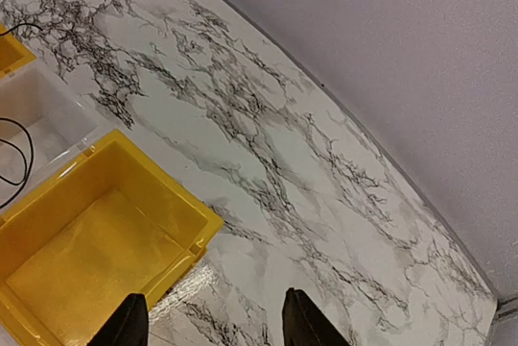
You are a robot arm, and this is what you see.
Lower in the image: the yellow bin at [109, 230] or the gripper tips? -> The gripper tips are lower in the image.
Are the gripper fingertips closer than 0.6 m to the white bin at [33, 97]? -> yes
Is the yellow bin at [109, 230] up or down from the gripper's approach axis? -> The gripper should go down.
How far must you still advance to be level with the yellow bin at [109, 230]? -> 6.5 in along the approach axis.
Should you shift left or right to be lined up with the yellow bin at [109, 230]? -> Left, that's it.
